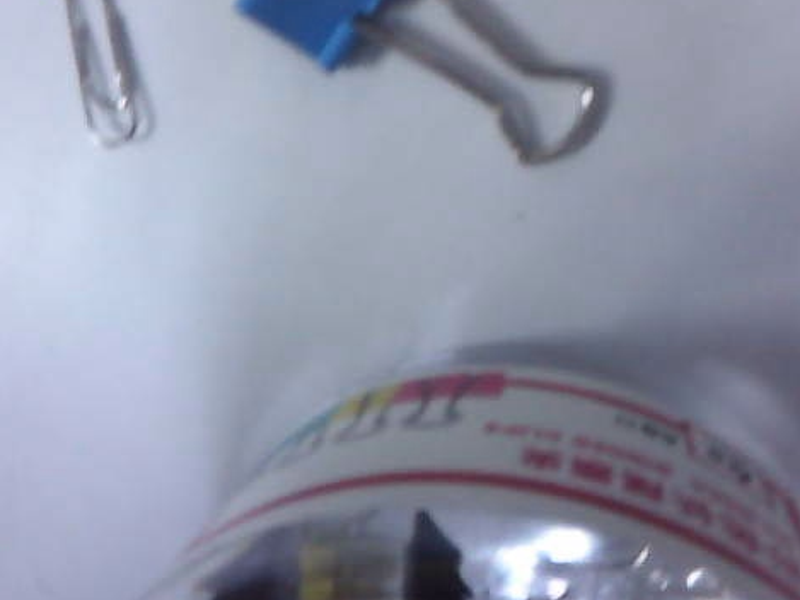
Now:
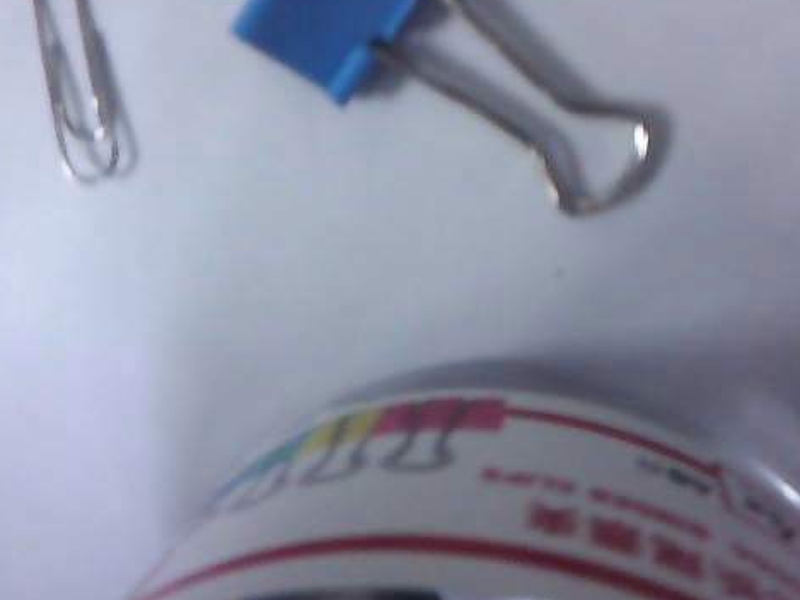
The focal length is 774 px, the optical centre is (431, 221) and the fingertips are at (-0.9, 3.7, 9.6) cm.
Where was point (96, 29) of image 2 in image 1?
[118, 13]
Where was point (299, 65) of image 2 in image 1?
[294, 37]
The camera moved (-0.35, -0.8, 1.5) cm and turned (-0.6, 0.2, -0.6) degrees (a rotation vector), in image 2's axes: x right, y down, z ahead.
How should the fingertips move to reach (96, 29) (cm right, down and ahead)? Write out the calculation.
In image 1: (118, 13)
Lens distortion: small
Corrected for the turn = (118, 13) rotated by (0.6, -0.2, 0.6) degrees = (116, 1)
Disparity in y = 1 − 29 = -28 px
Pixels from centre = 1 − 221 = -220 px
Depth = (focal length × move down − pixels from centre × move ahead) ÷ disparity = (774 × (-0.8) − (-220) × 1.5) ÷ (-28) = (-619.2 − (-330)) ÷ (-28) = -289.2 ÷ (-28) = 10.3 cm
Right of the camera = (x − centre x) × depth ÷ focal length = (96 − 431) × 10.3 ÷ 774 = -4.5 cm
Down from the camera = (y − centre y) × depth ÷ focal length = (29 − 221) × 10.3 ÷ 774 = -2.6 cm
From the fingertips = (right, down, depth) − fingertips = (-4.5, -2.6, 10.3) − (-0.9, 3.7, 9.6) = (-3.6, -6.3, 0.7) cm
If I closed now, would that point be between the fingertips? no
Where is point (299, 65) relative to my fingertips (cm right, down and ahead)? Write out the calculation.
In image 1: (294, 37)
Lens distortion: small
Corrected for the turn = (294, 37) rotated by (0.6, -0.2, 0.6) degrees = (293, 27)
Disparity in y = 27 − 65 = -38 px
Pixels from centre = 27 − 221 = -194 px
Depth = (focal length × move down − pixels from centre × move ahead) ÷ disparity = (774 × (-0.8) − (-194) × 1.5) ÷ (-38) = (-619.2 − (-291)) ÷ (-38) = -328.2 ÷ (-38) = 8.6 cm
Right of the camera = (x − centre x) × depth ÷ focal length = (299 − 431) × 8.6 ÷ 774 = -1.5 cm
Down from the camera = (y − centre y) × depth ÷ focal length = (65 − 221) × 8.6 ÷ 774 = -1.7 cm
From the fingertips = (right, down, depth) − fingertips = (-1.5, -1.7, 8.6) − (-0.9, 3.7, 9.6) = (-0.6, -5.4, -1.0) cm
If I closed now, would that point be between the fingertips? no
